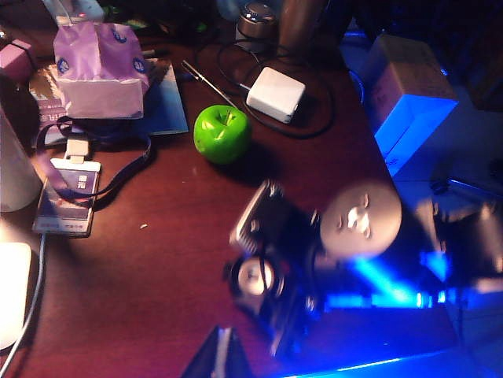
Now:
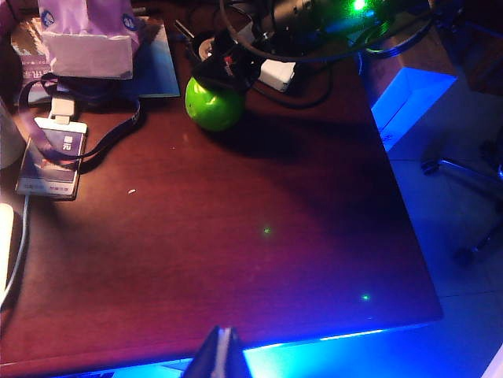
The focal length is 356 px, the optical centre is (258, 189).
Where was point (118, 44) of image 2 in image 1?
[129, 87]
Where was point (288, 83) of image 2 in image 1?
[292, 114]
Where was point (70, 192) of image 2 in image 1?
[84, 229]
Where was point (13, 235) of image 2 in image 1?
[31, 273]
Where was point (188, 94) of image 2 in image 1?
[196, 131]
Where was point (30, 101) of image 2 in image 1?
[46, 143]
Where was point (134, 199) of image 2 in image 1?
[145, 234]
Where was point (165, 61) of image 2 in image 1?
[174, 100]
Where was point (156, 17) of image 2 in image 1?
[165, 59]
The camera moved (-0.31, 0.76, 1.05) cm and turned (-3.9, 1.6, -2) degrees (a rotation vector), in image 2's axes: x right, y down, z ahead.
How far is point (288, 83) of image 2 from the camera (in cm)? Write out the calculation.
In image 1: (292, 114)
Lens distortion: small
Without the rotation = (292, 114) rotated by (3.9, -1.6, 2) degrees = (286, 90)
Shift in y = 90 - 83 = 7 px, too small to triangulate
Depth by eye ≈ 55.1 cm
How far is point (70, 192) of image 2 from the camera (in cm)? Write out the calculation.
In image 1: (84, 229)
Lens distortion: small
Without the rotation = (84, 229) rotated by (3.9, -1.6, 2) degrees = (71, 199)
Shift in y = 199 - 192 = 7 px, too small to triangulate
Depth by eye ≈ 41.4 cm
